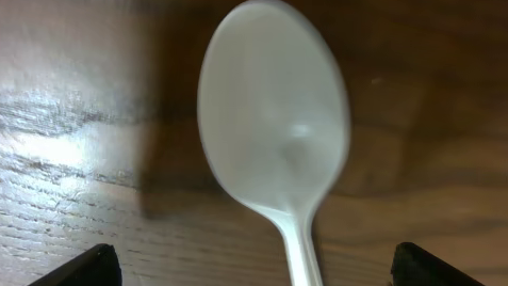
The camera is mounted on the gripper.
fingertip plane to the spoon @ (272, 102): 16 mm
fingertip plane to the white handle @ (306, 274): 21 mm
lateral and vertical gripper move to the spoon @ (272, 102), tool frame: right 6 mm, up 43 mm
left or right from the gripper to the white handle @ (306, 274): right
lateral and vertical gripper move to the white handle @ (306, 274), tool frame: right 20 mm, down 22 mm
